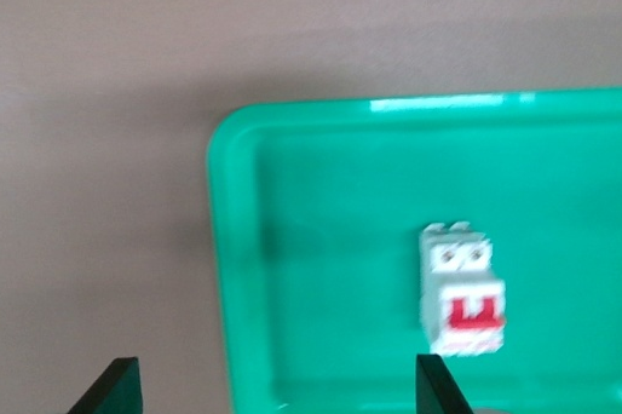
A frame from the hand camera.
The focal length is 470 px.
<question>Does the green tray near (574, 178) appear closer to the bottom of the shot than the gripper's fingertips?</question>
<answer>No</answer>
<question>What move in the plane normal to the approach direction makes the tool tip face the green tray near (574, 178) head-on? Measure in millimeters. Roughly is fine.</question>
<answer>Right: 192 mm, up: 52 mm</answer>
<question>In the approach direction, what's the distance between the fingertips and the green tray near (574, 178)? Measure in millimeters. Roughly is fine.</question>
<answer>156 mm</answer>
